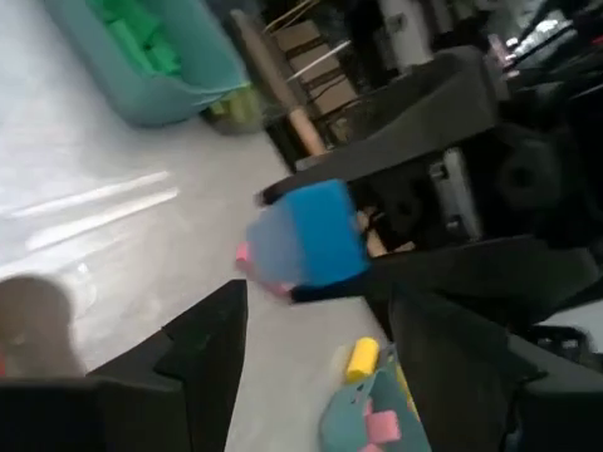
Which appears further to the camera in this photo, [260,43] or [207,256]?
[260,43]

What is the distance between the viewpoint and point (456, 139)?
141mm

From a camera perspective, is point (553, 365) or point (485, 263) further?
point (485, 263)

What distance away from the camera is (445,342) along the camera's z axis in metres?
0.078

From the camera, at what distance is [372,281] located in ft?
0.437

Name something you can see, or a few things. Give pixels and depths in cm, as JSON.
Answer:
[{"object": "block", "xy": [307, 239], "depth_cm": 11.8}]

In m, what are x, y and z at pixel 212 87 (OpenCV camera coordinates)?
(-0.108, -0.167, 0.485)

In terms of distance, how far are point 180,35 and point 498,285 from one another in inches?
18.51

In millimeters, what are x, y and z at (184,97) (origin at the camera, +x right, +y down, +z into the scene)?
(-116, -126, 392)

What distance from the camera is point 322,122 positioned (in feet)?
2.783

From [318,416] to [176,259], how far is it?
0.774 ft

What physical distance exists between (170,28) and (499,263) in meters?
0.476

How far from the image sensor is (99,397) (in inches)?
1.40

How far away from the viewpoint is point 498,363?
6.5 centimetres

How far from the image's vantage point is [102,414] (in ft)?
0.118

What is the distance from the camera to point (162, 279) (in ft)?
1.179

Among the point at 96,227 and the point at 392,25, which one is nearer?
the point at 392,25
